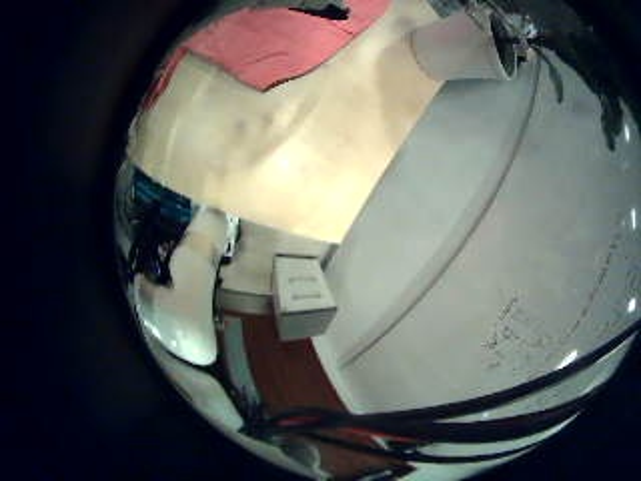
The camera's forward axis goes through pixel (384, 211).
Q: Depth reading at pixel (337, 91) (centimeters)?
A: The photo places pixel (337, 91) at a depth of 24.0 centimeters.
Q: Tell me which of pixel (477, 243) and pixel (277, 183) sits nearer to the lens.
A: Looking at pixel (477, 243) and pixel (277, 183), what sits nearer the lens is pixel (277, 183).
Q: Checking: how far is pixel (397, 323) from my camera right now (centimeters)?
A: In this image, the depth of pixel (397, 323) is roughly 73.1 centimeters.
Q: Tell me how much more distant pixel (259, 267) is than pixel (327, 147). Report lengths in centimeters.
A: In this image, pixel (259, 267) is behind pixel (327, 147) by roughly 74.6 centimeters.
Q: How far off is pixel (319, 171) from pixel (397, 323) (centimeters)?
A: Straight-line distance, pixel (397, 323) to pixel (319, 171): 86.8 centimeters.
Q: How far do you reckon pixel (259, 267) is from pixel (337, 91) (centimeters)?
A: The segment joining pixel (259, 267) and pixel (337, 91) has a length of 148.5 centimeters.
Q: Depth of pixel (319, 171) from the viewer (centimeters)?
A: Pixel (319, 171) sits 30.4 centimeters from the camera.
